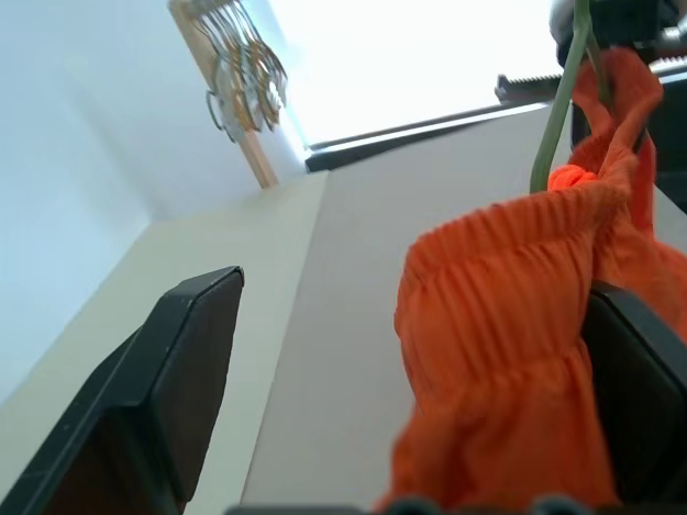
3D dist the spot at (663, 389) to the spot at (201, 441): 0.074 metres
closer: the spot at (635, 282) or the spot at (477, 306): the spot at (477, 306)
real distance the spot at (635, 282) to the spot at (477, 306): 0.047 metres
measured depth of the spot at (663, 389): 0.064 metres
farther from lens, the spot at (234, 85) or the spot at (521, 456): the spot at (234, 85)
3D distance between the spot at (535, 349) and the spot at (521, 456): 0.018 metres
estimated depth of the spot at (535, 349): 0.075 metres
